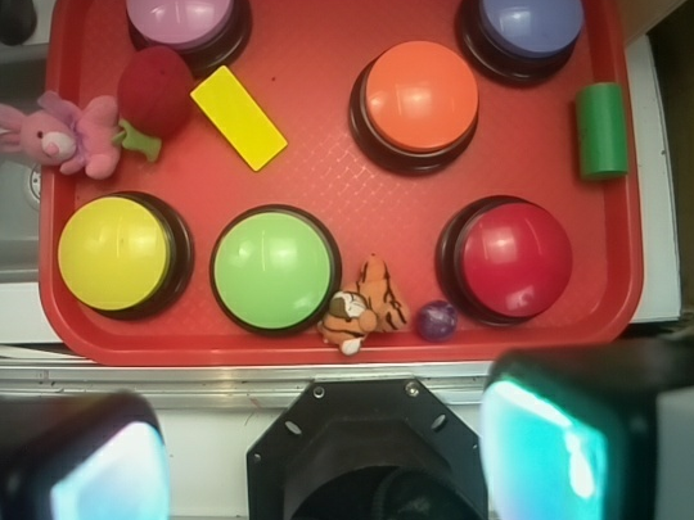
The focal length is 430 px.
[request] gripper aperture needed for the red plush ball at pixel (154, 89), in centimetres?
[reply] 4.5 centimetres.
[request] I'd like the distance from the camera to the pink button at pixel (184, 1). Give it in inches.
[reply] 10.3 inches.
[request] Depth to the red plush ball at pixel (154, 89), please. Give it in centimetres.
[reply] 25.5 centimetres.
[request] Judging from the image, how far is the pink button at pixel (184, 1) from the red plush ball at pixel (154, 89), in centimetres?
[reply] 6.2 centimetres.
